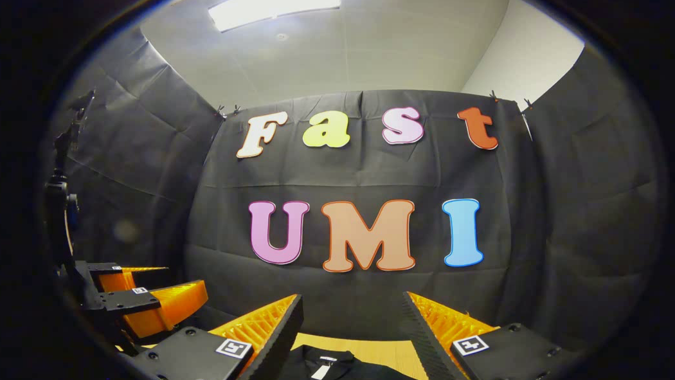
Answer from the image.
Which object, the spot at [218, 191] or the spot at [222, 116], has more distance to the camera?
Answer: The spot at [222, 116]
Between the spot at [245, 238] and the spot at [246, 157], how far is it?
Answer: About 0.48 m
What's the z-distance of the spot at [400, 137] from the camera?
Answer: About 0.91 m
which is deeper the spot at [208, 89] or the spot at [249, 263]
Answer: The spot at [208, 89]
